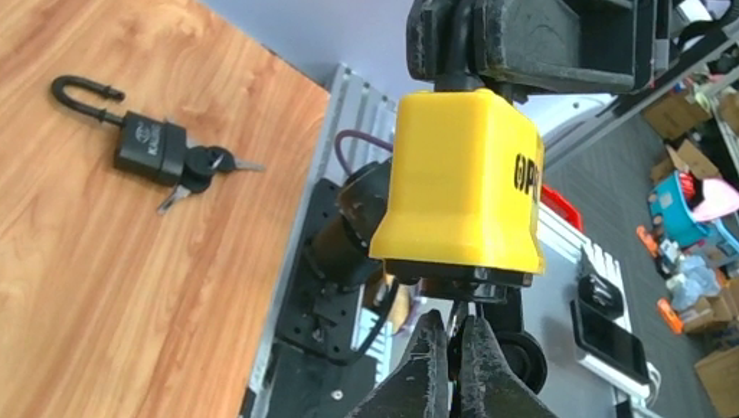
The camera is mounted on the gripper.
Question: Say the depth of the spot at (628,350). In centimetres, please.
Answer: The depth is 83.7 centimetres.

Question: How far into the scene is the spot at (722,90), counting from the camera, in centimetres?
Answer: Approximately 437.3 centimetres.

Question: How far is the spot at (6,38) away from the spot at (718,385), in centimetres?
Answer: 327.1 centimetres

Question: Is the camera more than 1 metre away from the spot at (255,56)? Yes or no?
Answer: No.

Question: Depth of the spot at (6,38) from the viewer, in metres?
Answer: It's roughly 0.538 metres from the lens.

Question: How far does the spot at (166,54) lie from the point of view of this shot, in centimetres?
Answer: Depth: 63.9 centimetres.

